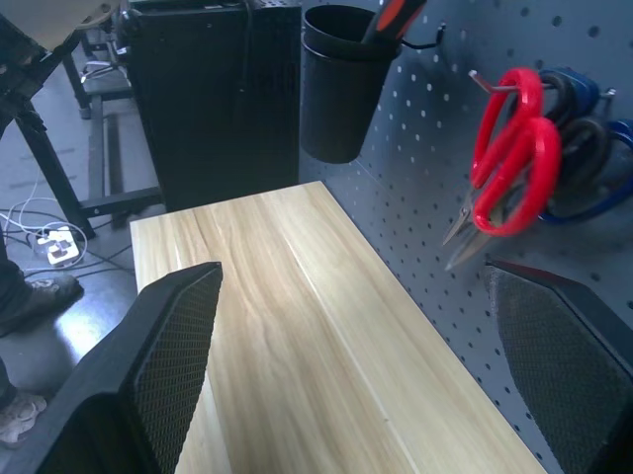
Query: In terms of distance to the camera, which is greater: point (451, 88) or the blue-handled scissors at (585, 91)?
Result: point (451, 88)
Query: What depth would a depth sensor at the camera report for the red-handled scissors at (508, 163), in inches? Leave out the unit.
Result: 8.9
Query: Is point (361, 132) or is point (178, 368) the farther one from the camera?
Result: point (361, 132)
Query: What is the distance between the camera and point (454, 331), in inches? Leave out the unit.
Result: 16.1
Query: In this picture, how far from the camera is point (229, 373), in inches? Leave out the unit.
Result: 15.3
